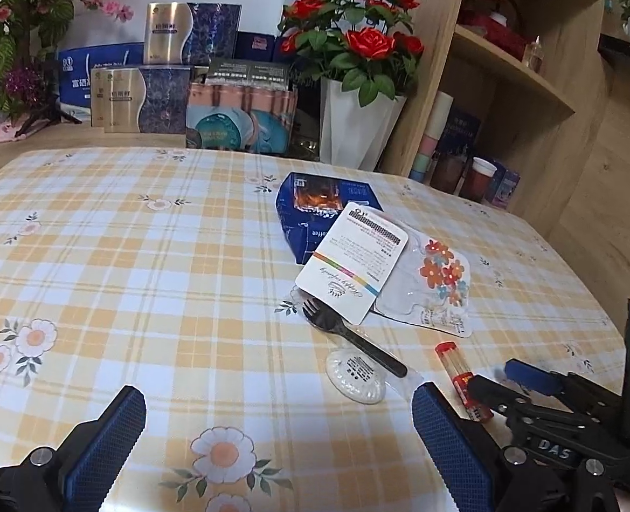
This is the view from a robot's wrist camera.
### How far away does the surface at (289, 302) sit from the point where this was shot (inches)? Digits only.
11.3

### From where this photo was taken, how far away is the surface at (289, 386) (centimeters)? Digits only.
22.0

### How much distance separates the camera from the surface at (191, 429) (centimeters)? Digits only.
17.3

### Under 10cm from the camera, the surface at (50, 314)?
No

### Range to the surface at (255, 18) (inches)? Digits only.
28.2

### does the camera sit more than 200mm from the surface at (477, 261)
Yes

